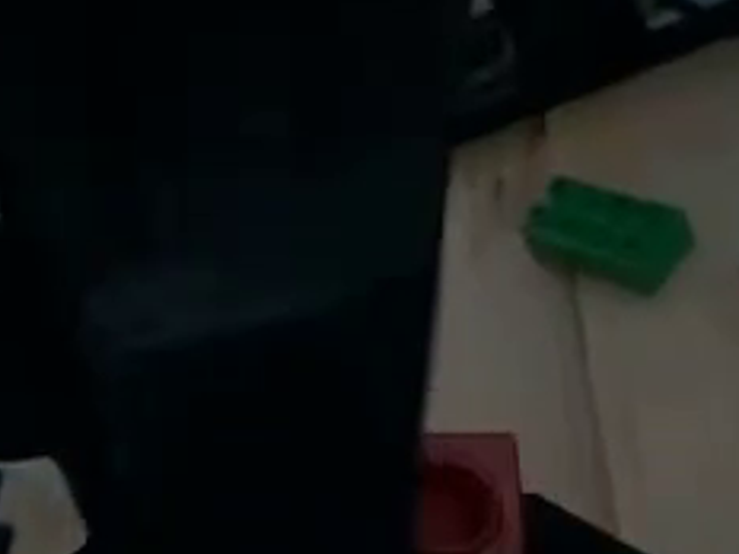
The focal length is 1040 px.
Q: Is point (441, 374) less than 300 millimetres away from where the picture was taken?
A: No.
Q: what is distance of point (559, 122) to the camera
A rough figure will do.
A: 527 millimetres.
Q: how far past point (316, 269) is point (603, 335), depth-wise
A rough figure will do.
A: 365 millimetres.
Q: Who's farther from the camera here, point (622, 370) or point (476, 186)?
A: Point (476, 186).
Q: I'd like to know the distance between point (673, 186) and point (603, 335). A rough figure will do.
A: 78 millimetres.
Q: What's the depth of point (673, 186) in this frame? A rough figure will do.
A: 466 millimetres.
